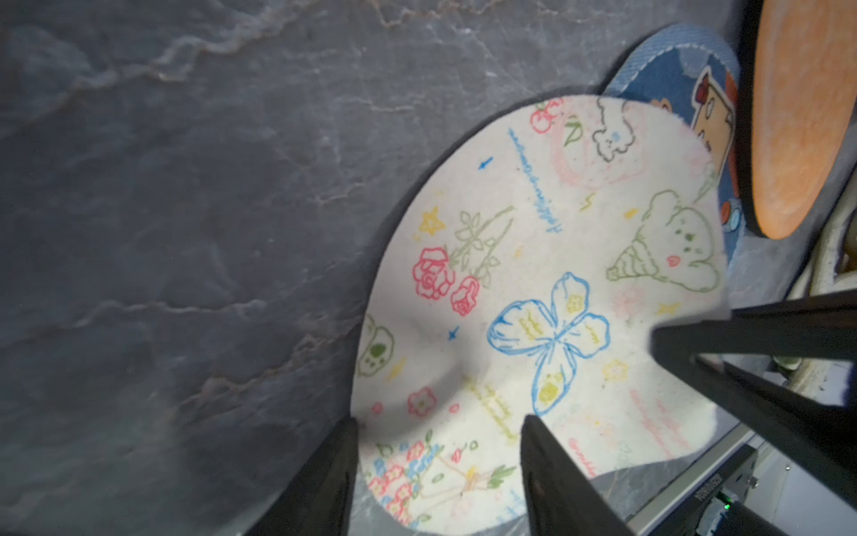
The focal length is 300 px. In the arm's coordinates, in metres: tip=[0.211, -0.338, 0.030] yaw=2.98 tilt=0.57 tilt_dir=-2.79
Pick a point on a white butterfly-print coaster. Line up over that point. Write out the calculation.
White butterfly-print coaster: at (556, 302)
Spot straight below the gripper: (420, 419)
Offset right in the picture: about 0.055 m
Offset up in the picture: about 0.032 m
Picture right, in the arm's axes = (cos(yaw), sin(yaw)) = (cos(2.98), sin(2.98)) = (-0.987, 0.161)
Picture up, in the arm's axes = (-sin(yaw), cos(yaw)) = (-0.161, -0.987)
Move = offset right * picture right + offset up * picture up = 0.055 * (-0.987, 0.161) + 0.032 * (-0.161, -0.987) = (-0.059, -0.023) m
New position = tip + move = (0.211, -0.338) + (-0.059, -0.023) = (0.152, -0.361) m
Distance to move = sqrt((-0.059)^2 + (-0.023)^2) = 0.063 m
Already lined up (within 0.02 m)? 0.063 >= 0.02, so no
